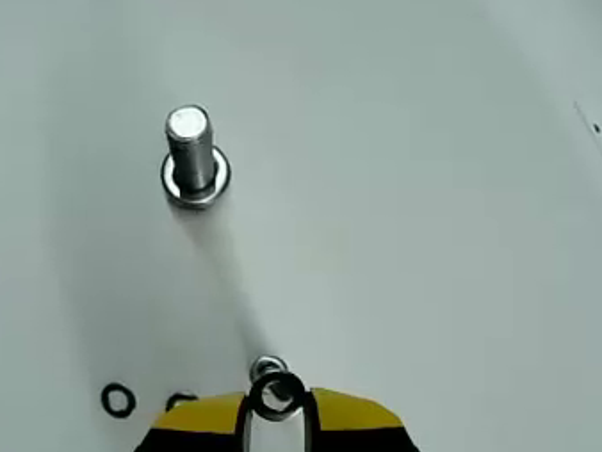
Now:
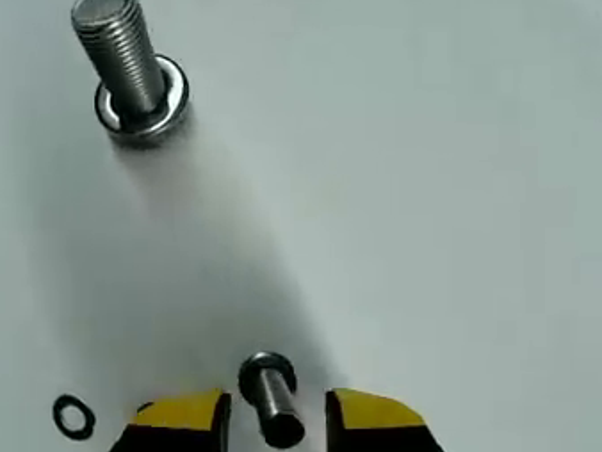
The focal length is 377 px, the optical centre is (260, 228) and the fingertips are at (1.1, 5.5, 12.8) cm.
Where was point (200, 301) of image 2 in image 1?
[226, 324]
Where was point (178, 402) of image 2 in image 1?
[203, 404]
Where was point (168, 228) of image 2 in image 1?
[208, 275]
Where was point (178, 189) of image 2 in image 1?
[218, 247]
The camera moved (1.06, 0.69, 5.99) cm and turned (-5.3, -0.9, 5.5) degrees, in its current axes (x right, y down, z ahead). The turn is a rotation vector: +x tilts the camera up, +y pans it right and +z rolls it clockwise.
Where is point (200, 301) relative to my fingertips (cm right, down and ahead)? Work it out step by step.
In image 1: (226, 324)
Lens distortion: small
With the camera's turn undone = (226, 324) rotated by (5.3, 0.9, -5.5) degrees = (240, 290)
Parallax in x = 240 - 200 = 40 px
Pixels from centre = 240 - 260 = -20 px
Depth = (focal length · move right - pixels from centre · move ahead) / parallax = (377 · 1.06 - (-20) · 5.99) / 40 = (399.62 - (-119.8)) / 40 = 519.42 / 40 = 13.0 cm
Right of the camera = (x - centre x) · depth / focal length = (200 - 260) · 13.0 / 377 = -2.1 cm
Down from the camera = (y - centre y) · depth / focal length = (301 - 228) · 13.0 / 377 = 2.5 cm
From the fingertips = (right, down, depth) - fingertips = (-2.1, 2.5, 13.0) - (1.1, 5.5, 12.8) = (-3.2, -3.0, 0.2) cm
If I closed now, would that point be between the fingertips? no
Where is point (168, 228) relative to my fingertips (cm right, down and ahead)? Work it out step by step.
In image 1: (208, 275)
Lens distortion: small
With the camera's turn undone = (208, 275) rotated by (5.3, 0.9, -5.5) degrees = (217, 244)
Parallax in x = 217 - 168 = 49 px
Pixels from centre = 217 - 260 = -43 px
Depth = (focal length · move right - pixels from centre · move ahead) / parallax = (377 · 1.06 - (-43) · 5.99) / 49 = (399.62 - (-257.57)) / 49 = 657.19 / 49 = 13.4 cm
Right of the camera = (x - centre x) · depth / focal length = (168 - 260) · 13.4 / 377 = -3.3 cm
Down from the camera = (y - centre y) · depth / focal length = (228 - 228) · 13.4 / 377 = 0.0 cm
From the fingertips = (right, down, depth) - fingertips = (-3.3, 0.0, 13.4) - (1.1, 5.5, 12.8) = (-4.4, -5.5, 0.6) cm
If I closed now, would that point be between the fingertips? no
